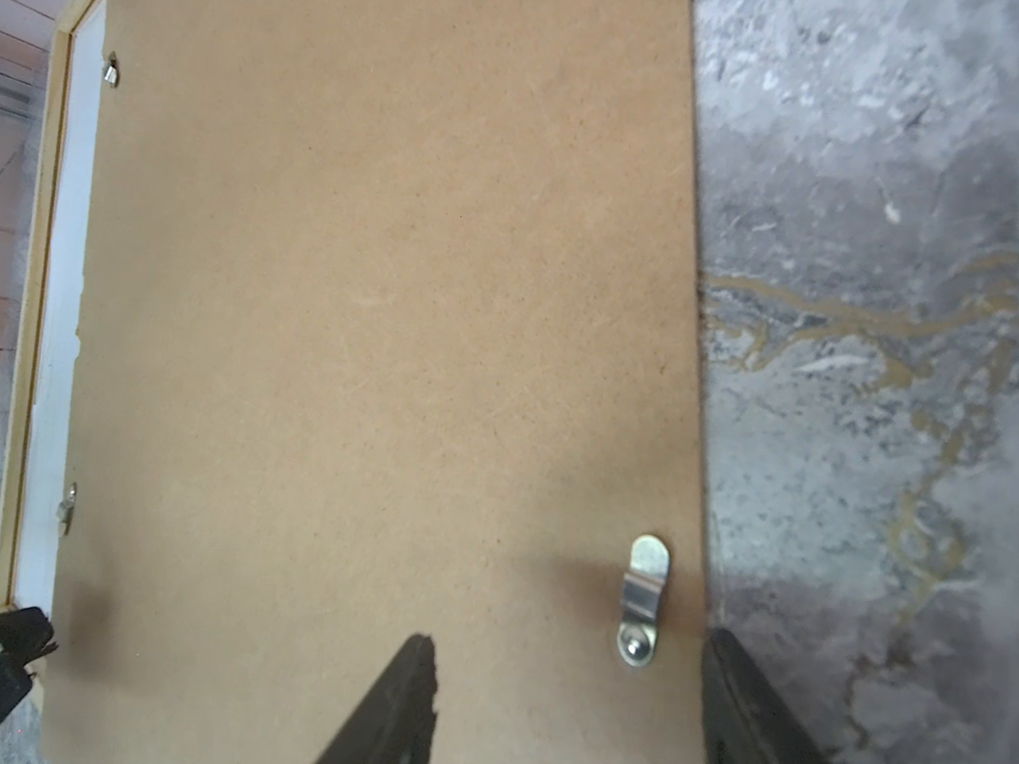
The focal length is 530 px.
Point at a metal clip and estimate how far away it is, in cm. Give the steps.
Location: (641, 601)
Edge pixels: (630, 664), (654, 535)
Size in the image = √((654 - 630)² + (664 - 535)²) = 131 px
True size ≈ 2.4 cm
Depth = focal length · true size / size in the image = 530 · 2.4 / 131 = 9.7 cm
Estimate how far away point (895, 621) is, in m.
0.080
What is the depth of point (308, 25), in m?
0.181
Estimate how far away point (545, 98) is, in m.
0.124
